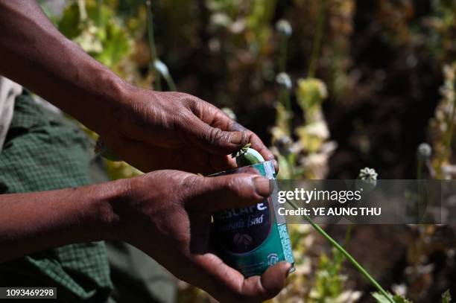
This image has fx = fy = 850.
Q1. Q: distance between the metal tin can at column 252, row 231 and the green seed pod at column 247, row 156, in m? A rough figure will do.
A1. 0.07 metres

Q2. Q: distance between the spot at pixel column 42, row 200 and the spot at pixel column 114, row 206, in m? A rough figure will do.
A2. 0.06 metres

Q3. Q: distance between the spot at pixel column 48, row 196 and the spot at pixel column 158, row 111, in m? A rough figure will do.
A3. 0.14 metres

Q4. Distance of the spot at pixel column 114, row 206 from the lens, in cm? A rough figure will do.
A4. 72 centimetres

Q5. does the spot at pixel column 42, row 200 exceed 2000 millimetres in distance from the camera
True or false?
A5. false

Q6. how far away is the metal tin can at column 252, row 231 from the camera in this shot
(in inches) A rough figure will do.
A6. 29 inches

